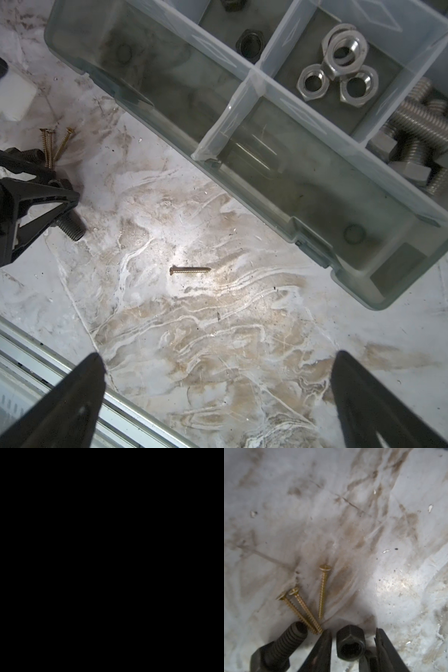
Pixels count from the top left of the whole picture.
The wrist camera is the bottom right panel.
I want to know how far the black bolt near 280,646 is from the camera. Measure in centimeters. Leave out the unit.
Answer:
8.5
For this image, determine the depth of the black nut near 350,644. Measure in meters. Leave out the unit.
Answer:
0.091
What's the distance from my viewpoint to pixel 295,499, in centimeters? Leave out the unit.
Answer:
7.5
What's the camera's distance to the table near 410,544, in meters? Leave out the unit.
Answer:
0.078
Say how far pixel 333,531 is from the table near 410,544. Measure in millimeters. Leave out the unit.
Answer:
51
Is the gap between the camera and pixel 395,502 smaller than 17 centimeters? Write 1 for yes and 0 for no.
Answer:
1
